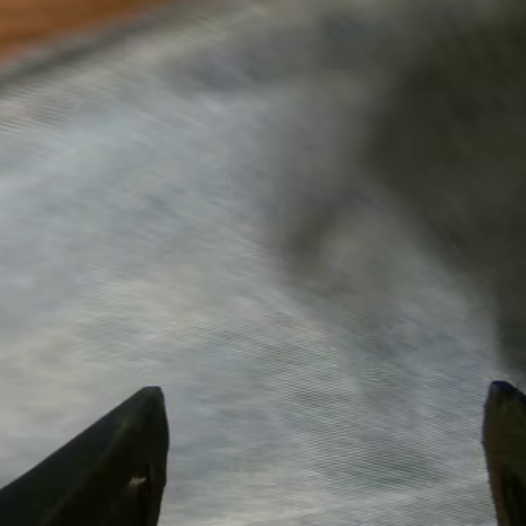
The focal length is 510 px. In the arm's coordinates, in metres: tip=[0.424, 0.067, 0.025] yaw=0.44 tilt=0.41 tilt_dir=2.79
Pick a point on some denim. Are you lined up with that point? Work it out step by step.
Denim: at (300, 203)
Where the gripper would land: (362, 361)
Offset right in the image ≈ -0.016 m
Offset up in the image ≈ 0.039 m
Image right, in the arm's axes = (cos(yaw), sin(yaw)) = (cos(0.44), sin(0.44)) = (0.905, 0.426)
Image up, in the arm's axes = (-sin(yaw), cos(yaw)) = (-0.426, 0.905)
Move = offset right × image right + offset up × image up = -0.016 × (0.905, 0.426) + 0.039 × (-0.426, 0.905) = (-0.031, 0.028) m
Target = tip + move = (0.424, 0.067) + (-0.031, 0.028) = (0.393, 0.095) m
Length of the move = √((-0.031)² + 0.028²) = 0.042 m
Lined up (within 0.02 m)? 0.042 ≥ 0.02, so no
